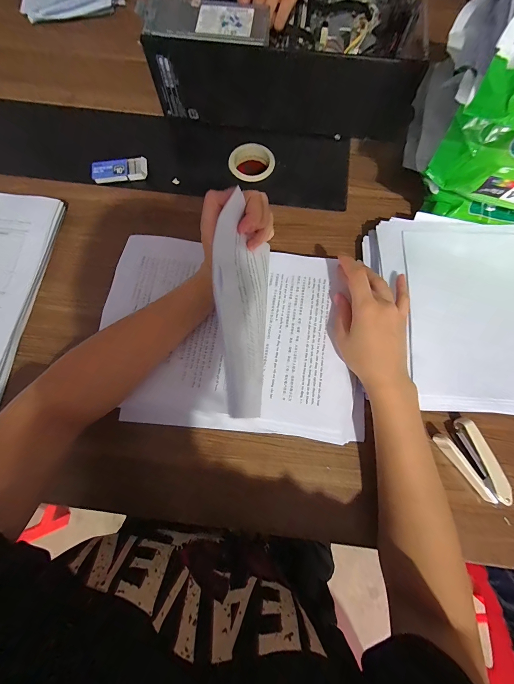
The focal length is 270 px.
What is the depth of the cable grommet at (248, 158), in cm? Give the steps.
Edge pixels: (228, 163), (275, 163)
Actual span ~ 7.2 cm
Span in pixels = 275 - 228 = 47 px
Depth = focal length * actual span / span in pixels = 270 * 7.2 / 47 = 41.4 cm
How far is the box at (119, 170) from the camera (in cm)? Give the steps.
Edge pixels: (90, 174), (147, 168)
Actual span ~ 8.4 cm
Span in pixels = sqrt((147 - 90)**2 + (174 - 168)**2) = 57 px
Depth = focal length * actual span / span in pixels = 270 * 8.4 / 57 = 39.8 cm
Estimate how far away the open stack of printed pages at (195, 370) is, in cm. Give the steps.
Edge pixels: (120, 407), (364, 405)
Actual span ~ 25.5 cm
Span in pixels = sqrt((364 - 120)**2 + (407 - 405)**2) = 244 px
Depth = focal length * actual span / span in pixels = 270 * 25.5 / 244 = 28.2 cm
